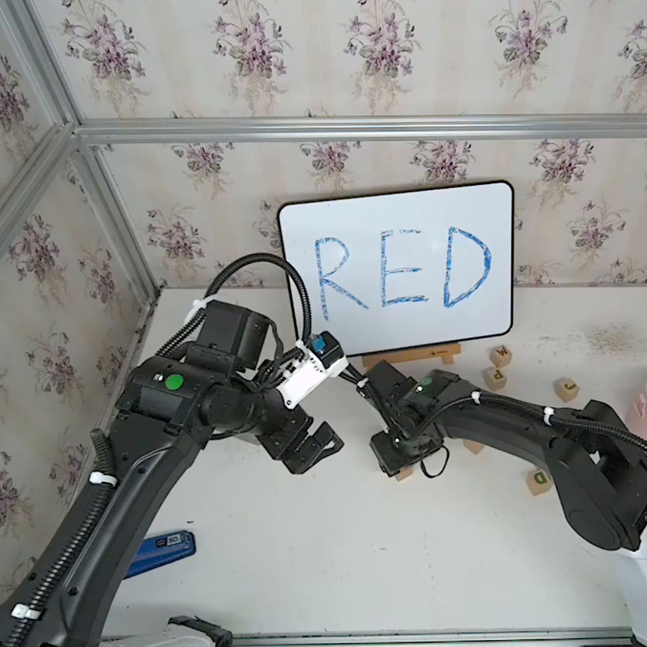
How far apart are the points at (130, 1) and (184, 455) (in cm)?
73.1
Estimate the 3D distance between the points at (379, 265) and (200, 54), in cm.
44.4
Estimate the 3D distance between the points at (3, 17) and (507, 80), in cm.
77.0
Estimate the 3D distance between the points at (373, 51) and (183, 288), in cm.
66.5
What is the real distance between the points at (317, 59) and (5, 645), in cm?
86.8
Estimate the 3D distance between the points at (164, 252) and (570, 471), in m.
0.99
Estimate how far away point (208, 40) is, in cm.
87.4
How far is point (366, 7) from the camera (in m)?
0.85
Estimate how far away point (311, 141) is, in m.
1.01
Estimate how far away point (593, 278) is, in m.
1.27
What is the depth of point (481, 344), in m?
1.09
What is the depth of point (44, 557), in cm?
40.4
